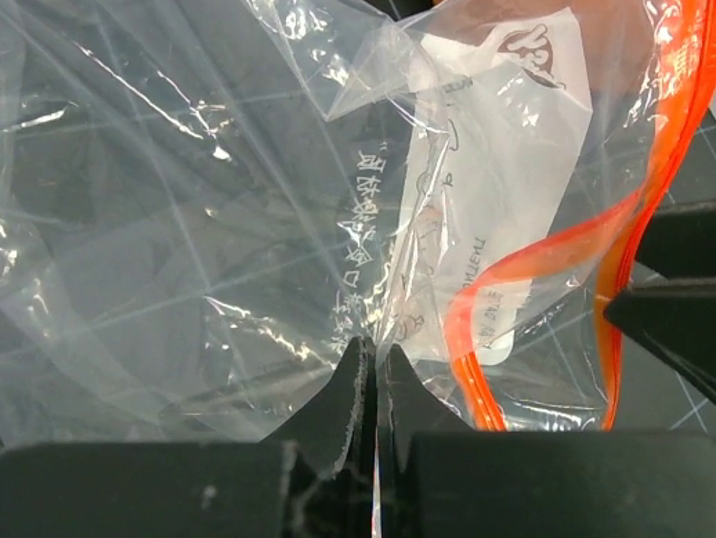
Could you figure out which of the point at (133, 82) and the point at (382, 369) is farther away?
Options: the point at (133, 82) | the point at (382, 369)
the point at (133, 82)
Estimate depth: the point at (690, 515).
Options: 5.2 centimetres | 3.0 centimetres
3.0 centimetres
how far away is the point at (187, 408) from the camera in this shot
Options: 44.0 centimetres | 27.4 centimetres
27.4 centimetres
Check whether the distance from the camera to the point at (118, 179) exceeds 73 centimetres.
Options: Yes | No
No
